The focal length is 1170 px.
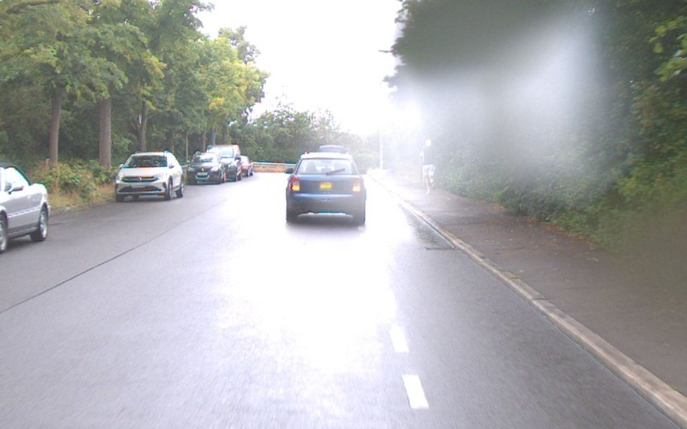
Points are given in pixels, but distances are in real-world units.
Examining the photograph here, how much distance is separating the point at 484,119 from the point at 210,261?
1074 centimetres

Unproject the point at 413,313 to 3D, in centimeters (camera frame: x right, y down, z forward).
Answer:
(67, 91, 1137)

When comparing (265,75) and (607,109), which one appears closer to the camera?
(607,109)

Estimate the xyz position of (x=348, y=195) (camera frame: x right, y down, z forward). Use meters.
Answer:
(0.11, -0.38, 24.17)

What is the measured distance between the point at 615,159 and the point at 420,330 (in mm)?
7124

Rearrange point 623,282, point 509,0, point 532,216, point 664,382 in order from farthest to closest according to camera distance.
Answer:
point 532,216
point 509,0
point 623,282
point 664,382

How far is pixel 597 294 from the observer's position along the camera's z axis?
39.7 feet

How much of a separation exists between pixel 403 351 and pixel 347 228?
14.5 metres

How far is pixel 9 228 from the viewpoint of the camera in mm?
18766

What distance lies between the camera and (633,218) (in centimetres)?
1584

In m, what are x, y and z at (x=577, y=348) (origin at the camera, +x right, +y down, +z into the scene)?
(1.87, 1.02, 9.40)

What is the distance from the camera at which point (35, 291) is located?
514 inches

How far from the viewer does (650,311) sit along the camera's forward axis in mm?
10700

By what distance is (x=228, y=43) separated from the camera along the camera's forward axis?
72.3 m

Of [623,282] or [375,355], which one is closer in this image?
[375,355]

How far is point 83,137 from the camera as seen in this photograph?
54.5 m

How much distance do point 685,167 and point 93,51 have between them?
92.2ft

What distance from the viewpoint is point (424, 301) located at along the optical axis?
12.4 m

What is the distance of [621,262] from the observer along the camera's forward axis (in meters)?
15.1

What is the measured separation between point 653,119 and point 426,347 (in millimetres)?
6235

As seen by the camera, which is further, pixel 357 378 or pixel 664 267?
pixel 664 267

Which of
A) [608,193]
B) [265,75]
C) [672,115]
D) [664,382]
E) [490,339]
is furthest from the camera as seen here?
[265,75]

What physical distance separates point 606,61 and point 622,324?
8.60 meters
